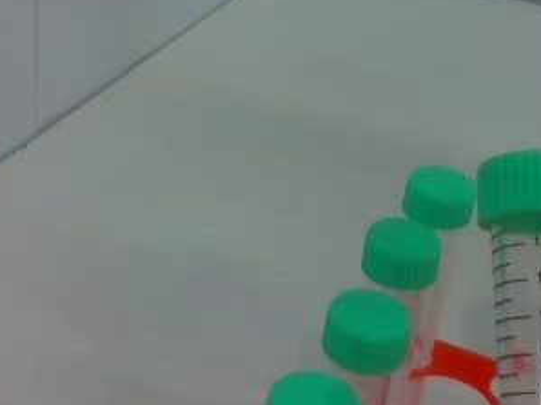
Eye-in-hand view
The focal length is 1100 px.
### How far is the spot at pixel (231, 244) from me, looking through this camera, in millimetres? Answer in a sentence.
From the viewpoint of this photo, the spot at pixel (231, 244) is 487 millimetres away.

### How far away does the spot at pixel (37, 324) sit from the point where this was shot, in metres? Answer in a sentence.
Looking through the camera, the spot at pixel (37, 324) is about 0.426 metres away.

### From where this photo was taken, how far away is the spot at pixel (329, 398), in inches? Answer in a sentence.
From where the picture was taken, the spot at pixel (329, 398) is about 9.4 inches away.

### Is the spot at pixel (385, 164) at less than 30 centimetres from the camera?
No

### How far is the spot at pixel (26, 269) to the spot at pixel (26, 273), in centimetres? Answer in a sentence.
The Euclidean distance from the spot at pixel (26, 269) to the spot at pixel (26, 273) measures 0.3 centimetres.

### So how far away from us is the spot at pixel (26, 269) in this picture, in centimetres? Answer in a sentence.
From the lens, the spot at pixel (26, 269) is about 45.4 centimetres away.

